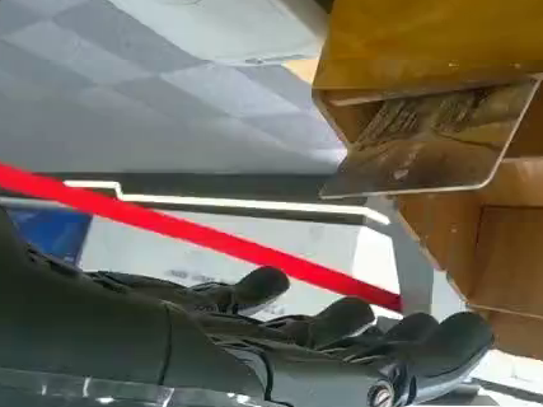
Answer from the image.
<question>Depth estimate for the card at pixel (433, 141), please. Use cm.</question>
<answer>Roughly 14.0 cm.</answer>
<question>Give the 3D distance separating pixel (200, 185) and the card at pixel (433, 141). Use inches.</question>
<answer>Around 170.6 in, point to point.</answer>
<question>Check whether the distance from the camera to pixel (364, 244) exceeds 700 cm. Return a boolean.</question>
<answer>false</answer>
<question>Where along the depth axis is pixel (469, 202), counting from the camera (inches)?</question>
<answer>10.0 in or so.</answer>
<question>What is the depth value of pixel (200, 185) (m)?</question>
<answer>That's 4.433 m.</answer>
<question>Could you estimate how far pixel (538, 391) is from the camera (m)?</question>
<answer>3.071 m.</answer>
